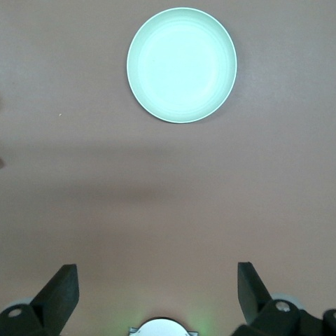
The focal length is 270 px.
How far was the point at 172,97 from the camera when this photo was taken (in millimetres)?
586

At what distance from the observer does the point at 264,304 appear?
110 mm

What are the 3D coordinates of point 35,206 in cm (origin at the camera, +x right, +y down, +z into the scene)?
(-32.3, 9.5, 67.0)

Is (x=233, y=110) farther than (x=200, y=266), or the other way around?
(x=200, y=266)

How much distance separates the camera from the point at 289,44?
54.9 cm

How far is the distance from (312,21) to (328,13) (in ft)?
0.109

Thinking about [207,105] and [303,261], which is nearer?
[207,105]

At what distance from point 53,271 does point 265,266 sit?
539 mm

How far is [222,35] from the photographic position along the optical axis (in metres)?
0.548

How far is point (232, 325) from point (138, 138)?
0.547 m

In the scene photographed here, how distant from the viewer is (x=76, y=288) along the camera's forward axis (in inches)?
5.78

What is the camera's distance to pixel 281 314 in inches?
3.83

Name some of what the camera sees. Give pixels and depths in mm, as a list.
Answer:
- green plate [181, 64]: 573 mm

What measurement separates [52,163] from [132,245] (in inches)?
10.81

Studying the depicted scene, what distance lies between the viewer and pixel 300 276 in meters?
0.660

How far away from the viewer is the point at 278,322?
93mm

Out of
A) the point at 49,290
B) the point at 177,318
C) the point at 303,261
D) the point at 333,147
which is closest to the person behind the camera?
the point at 49,290

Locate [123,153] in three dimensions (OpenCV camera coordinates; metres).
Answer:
(-0.101, -0.033, 0.625)
